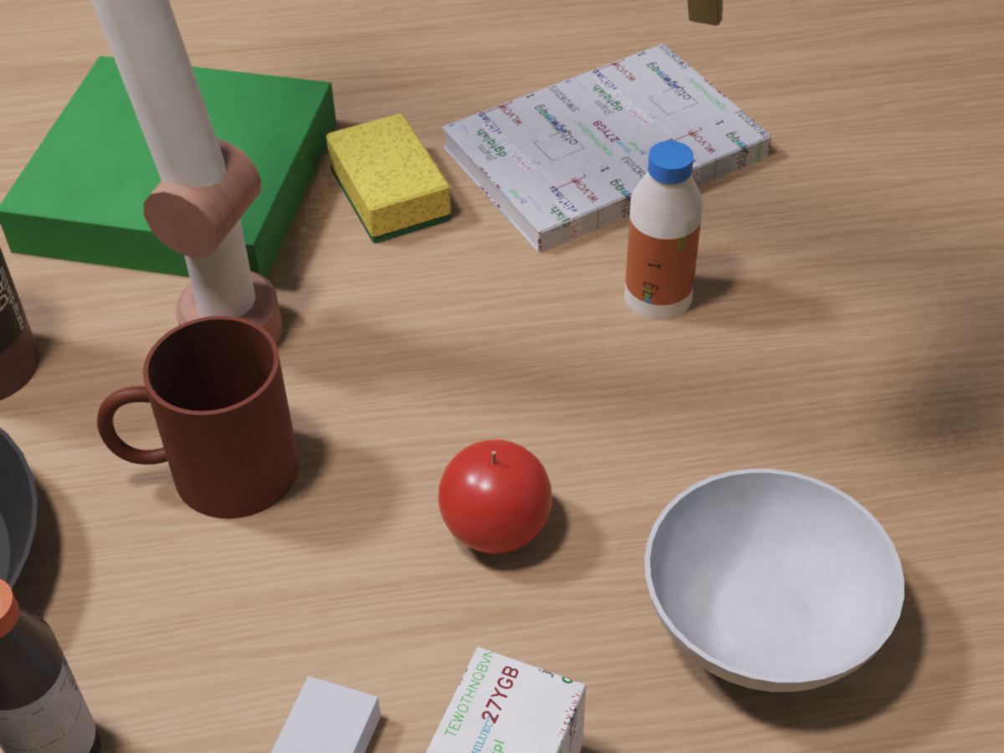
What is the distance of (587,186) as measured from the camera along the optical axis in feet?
3.63

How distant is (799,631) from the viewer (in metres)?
0.85

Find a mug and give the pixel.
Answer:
(218, 444)

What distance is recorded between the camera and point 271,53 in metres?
1.27

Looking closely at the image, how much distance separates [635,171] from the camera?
1.12 meters

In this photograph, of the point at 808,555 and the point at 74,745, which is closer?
the point at 74,745

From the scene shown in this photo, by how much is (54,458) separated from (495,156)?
16.21 inches

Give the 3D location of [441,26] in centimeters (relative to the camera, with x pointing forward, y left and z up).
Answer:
(129.0, 5.5, 31.6)

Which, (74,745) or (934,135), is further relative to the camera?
(934,135)

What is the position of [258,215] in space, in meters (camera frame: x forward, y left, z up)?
(1.054, 0.180, 0.119)

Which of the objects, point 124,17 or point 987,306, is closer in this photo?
point 124,17

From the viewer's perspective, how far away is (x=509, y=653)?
2.795 feet

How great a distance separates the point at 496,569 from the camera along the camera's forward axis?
89.3 centimetres

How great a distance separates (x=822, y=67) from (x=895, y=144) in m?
0.12

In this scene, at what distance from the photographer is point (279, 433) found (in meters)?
0.90

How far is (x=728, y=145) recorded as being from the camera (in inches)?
44.76

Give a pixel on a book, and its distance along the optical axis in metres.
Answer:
(598, 143), 1.141 metres

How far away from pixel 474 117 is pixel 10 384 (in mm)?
423

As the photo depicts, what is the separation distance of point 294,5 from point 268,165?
0.29 metres
